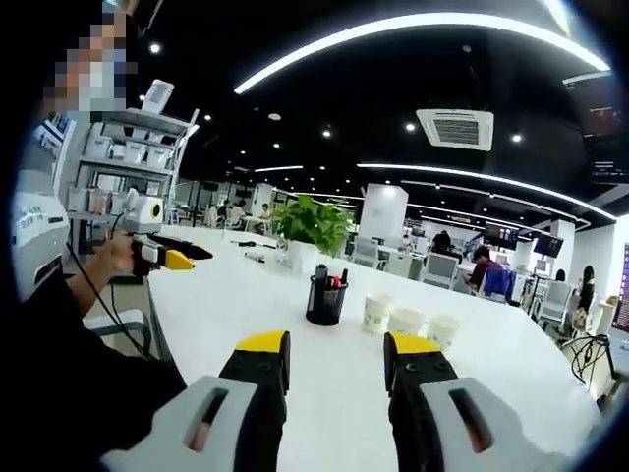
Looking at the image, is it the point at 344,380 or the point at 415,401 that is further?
the point at 344,380

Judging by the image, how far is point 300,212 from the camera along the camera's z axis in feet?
2.807

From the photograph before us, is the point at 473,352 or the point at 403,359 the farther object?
the point at 473,352

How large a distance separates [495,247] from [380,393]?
360.4 cm

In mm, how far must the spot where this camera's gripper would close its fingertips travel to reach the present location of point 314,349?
254

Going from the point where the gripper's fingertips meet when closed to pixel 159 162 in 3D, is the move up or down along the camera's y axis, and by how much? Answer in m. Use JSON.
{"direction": "up", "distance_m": 0.912}

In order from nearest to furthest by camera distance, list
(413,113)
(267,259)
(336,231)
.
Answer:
1. (336,231)
2. (267,259)
3. (413,113)

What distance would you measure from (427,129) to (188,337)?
3016 mm

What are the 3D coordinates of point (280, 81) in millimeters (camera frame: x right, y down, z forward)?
(-672, -2192, 2161)

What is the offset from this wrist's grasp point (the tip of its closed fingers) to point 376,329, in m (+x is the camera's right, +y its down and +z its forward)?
(0.098, 0.150, 0.309)

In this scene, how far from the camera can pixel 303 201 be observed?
0.855 m

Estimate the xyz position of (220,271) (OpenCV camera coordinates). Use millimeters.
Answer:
(-375, 107, 637)

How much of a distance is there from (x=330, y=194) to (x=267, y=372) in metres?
5.141

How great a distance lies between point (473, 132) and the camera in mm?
1879

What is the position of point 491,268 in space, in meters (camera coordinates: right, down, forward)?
(1.885, 0.328, 1.845)

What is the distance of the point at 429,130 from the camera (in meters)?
2.256

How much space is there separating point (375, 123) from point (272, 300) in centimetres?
330.2

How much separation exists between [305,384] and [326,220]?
2.251ft

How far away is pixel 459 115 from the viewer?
1.689 meters

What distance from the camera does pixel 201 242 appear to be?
1.026 meters

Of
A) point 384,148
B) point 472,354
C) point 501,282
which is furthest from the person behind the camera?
point 384,148

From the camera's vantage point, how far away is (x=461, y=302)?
79.4cm

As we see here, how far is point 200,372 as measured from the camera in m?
0.196

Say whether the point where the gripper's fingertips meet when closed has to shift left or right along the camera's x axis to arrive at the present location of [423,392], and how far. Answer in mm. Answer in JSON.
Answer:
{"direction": "right", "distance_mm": 21}

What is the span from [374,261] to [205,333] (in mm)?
3285

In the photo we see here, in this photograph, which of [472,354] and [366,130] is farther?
[366,130]

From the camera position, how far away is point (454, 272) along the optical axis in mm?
2412
